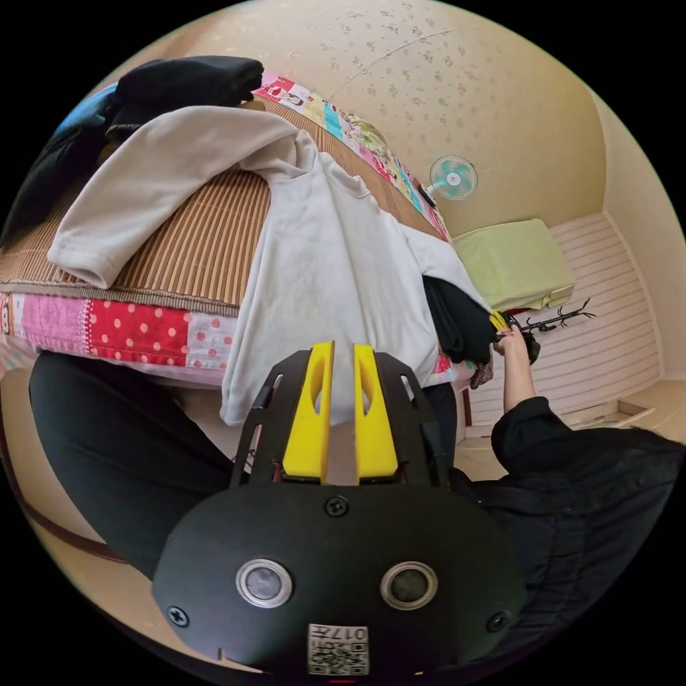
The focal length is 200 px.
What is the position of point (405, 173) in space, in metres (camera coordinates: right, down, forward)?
(0.447, -1.331, 1.126)

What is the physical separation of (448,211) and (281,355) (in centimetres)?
236.2

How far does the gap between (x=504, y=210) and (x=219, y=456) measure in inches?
112.52

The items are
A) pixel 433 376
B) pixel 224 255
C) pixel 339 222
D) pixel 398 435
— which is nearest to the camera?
pixel 398 435

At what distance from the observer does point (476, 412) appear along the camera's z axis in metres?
2.404

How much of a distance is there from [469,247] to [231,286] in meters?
2.623

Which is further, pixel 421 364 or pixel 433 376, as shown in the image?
pixel 433 376

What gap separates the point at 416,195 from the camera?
3.447 ft

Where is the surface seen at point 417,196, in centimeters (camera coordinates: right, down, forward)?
(48.2, -103.8, 107.3)

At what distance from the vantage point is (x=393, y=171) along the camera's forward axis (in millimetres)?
899

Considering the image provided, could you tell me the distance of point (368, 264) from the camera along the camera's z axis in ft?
1.215

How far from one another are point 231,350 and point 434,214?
1624 mm

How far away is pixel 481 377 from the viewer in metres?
0.908

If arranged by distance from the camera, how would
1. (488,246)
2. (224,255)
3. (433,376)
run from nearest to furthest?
(224,255)
(433,376)
(488,246)

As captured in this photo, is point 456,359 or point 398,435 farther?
point 456,359

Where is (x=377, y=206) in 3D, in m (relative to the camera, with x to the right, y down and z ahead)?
(0.089, -0.408, 0.482)

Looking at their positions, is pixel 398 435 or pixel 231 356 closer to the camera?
pixel 398 435

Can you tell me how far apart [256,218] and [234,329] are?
0.162 meters

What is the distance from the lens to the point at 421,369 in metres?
0.408

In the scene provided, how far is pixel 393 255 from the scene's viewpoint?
0.454 m

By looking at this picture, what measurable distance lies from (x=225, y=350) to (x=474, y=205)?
8.161ft

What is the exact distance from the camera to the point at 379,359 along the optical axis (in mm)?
109

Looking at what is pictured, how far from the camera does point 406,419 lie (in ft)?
0.255
